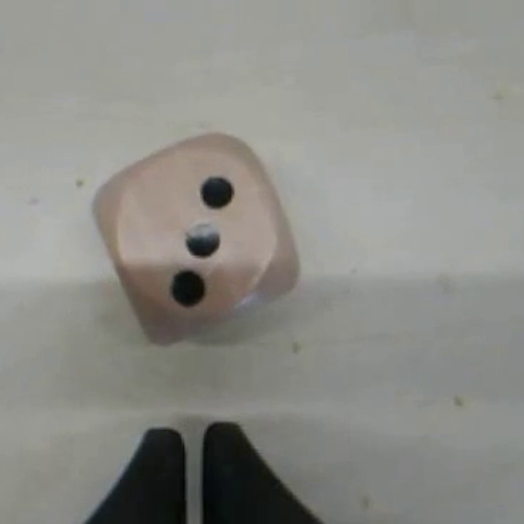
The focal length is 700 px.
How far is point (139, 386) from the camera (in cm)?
14.0
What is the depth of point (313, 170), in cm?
13.9
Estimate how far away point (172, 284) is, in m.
0.111
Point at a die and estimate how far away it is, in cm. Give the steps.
Position in the image: (192, 222)
Edges: (161, 151), (232, 314)
Size in pixels = sqrt((232 - 161)**2 + (314 - 151)**2) = 178 px
True size ~ 2.8 cm
Distance from the camera = focal length * true size / size in pixels = 700 * 2.8 / 178 = 11.0 cm
